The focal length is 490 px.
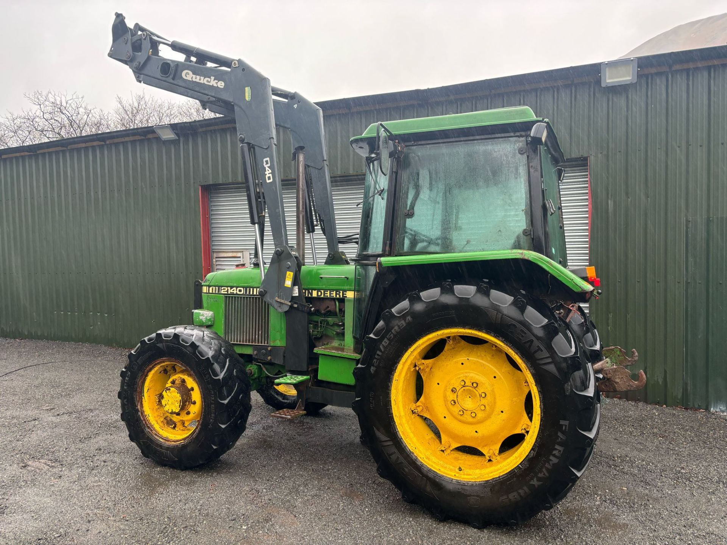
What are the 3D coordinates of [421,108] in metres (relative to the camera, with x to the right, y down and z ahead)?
(0.80, -2.27, 6.79)

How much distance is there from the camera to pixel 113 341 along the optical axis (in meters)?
8.88

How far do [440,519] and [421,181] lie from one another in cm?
216

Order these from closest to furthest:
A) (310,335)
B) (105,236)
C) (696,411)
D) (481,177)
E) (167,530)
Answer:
(167,530) < (481,177) < (310,335) < (696,411) < (105,236)

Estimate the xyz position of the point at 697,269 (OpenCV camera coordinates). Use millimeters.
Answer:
(3771, -32, 5559)

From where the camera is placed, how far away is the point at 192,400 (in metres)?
3.75

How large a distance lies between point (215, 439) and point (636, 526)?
9.13 feet

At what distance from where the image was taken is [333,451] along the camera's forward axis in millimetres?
4117

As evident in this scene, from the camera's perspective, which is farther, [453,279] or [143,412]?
[143,412]

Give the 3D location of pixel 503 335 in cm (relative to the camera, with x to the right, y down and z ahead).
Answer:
(80, 36, 281)

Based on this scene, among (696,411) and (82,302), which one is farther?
(82,302)

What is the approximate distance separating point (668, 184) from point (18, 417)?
748cm

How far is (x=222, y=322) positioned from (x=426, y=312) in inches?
88.3

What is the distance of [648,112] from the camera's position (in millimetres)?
5762

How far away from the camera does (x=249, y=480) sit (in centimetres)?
351

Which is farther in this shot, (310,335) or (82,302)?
(82,302)

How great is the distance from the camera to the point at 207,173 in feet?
26.7

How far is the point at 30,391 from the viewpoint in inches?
238

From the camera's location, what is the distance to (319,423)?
16.0ft

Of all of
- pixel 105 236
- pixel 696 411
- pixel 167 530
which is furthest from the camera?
pixel 105 236

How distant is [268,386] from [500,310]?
281cm

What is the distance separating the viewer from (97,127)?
20.9 meters

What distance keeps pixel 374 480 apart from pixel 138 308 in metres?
6.57
